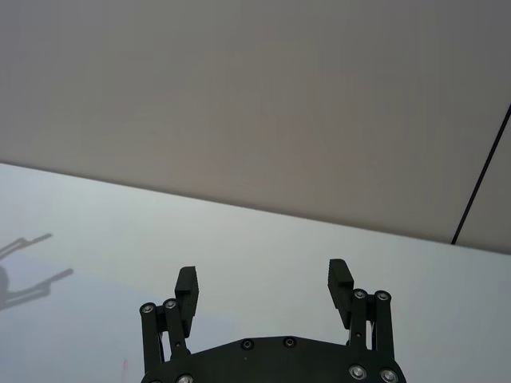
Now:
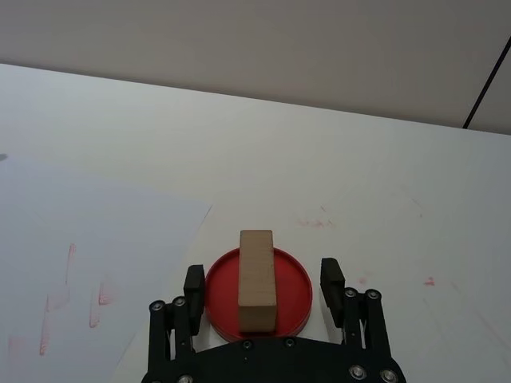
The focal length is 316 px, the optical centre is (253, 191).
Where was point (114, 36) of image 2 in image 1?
[158, 161]
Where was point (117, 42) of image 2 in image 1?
[160, 165]
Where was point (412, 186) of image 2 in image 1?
[403, 306]
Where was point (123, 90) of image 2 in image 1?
[162, 202]
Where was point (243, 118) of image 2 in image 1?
[261, 233]
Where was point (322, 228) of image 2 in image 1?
hidden
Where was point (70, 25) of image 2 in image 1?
[124, 152]
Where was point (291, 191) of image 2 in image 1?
[299, 310]
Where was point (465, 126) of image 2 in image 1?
[452, 242]
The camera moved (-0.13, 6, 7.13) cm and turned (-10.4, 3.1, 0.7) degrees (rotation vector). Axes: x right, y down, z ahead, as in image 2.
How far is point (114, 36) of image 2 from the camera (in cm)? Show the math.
In image 1: (158, 161)
Lens distortion: small
With the camera's turn undone = (158, 161) rotated by (10.4, -3.1, -0.7) degrees = (135, 102)
Disparity in y = 102 - 36 = 66 px
Pixels from centre = 102 - 191 = -89 px
Depth = (focal length * move down - pixels from centre * move ahead) / disparity = (316 * 6 - (-89) * 7.13) / 66 = (1896 - (-634.57)) / 66 = 2530.57 / 66 = 38.3 cm
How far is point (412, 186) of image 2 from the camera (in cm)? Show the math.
In image 1: (403, 306)
Lens distortion: small
With the camera's turn undone = (403, 306) rotated by (10.4, -3.1, -0.7) degrees = (377, 241)
Disparity in y = 241 - 186 = 55 px
Pixels from centre = 241 - 191 = 50 px
Depth = (focal length * move down - pixels from centre * move ahead) / disparity = (316 * 6 - 50 * 7.13) / 55 = (1896 - 356.5) / 55 = 1539.5 / 55 = 28.0 cm
